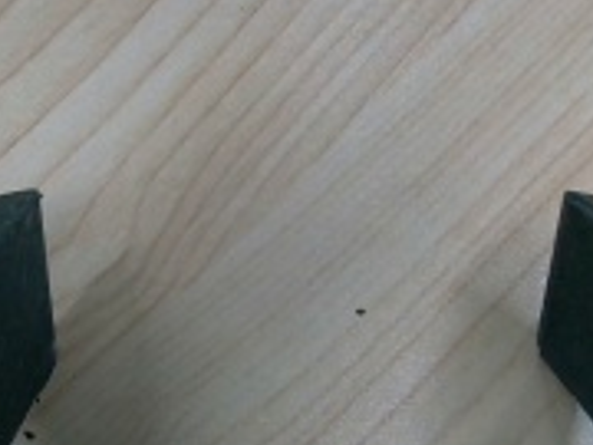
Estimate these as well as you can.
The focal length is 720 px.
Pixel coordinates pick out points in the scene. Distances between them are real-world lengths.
straight-line distance the spot at (258,93) to the spot at (502,1) = 5.0 cm
the spot at (571,232) depth estimate = 8.5 cm
measured depth of the spot at (502,1) = 13.6 cm
distance camera to the spot at (311,258) = 10.8 cm
the spot at (439,344) depth = 10.3 cm
